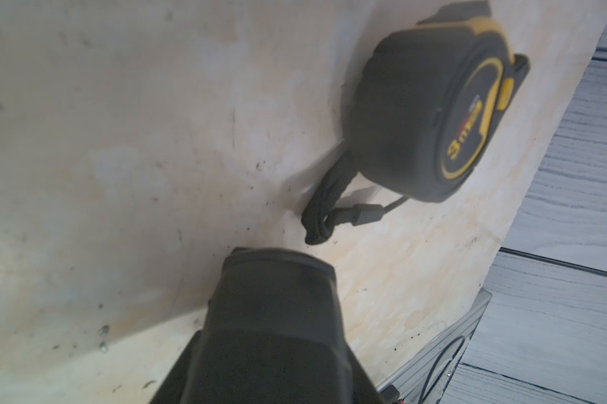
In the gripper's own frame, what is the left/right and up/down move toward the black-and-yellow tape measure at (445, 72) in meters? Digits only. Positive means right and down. [0.050, -0.083]
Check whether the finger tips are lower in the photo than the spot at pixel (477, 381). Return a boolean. false
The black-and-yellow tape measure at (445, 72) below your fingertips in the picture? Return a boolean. false
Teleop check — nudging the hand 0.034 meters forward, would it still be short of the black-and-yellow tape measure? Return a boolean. false
